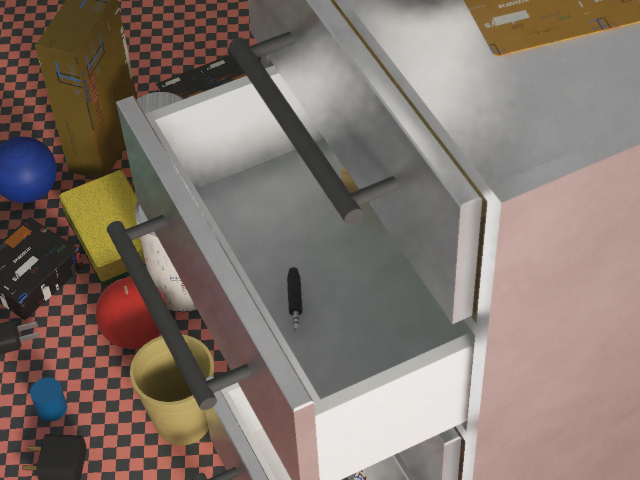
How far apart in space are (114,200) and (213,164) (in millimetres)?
446

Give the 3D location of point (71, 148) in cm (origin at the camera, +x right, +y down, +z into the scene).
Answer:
(-25.1, -9.2, 140.1)

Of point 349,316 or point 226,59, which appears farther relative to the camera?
point 226,59

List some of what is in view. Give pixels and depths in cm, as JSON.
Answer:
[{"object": "cup", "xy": [170, 386], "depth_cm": 124.2}, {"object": "ball", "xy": [26, 169], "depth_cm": 136.3}]

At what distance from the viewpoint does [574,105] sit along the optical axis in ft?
2.235

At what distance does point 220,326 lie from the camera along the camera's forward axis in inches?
32.79

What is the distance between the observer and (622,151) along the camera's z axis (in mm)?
661

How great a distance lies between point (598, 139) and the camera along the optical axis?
0.667 metres

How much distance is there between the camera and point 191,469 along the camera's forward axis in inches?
47.84

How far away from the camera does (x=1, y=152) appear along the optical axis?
4.496 feet

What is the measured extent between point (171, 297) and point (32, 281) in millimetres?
135

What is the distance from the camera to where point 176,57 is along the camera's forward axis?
60.42 inches

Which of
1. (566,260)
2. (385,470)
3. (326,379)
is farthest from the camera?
(385,470)

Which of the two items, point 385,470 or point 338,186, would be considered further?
point 385,470

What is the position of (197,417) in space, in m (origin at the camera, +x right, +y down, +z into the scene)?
(-0.105, 0.153, 1.194)

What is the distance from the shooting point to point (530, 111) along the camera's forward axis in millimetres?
680

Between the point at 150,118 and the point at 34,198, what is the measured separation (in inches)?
20.96

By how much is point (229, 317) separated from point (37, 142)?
0.649 meters
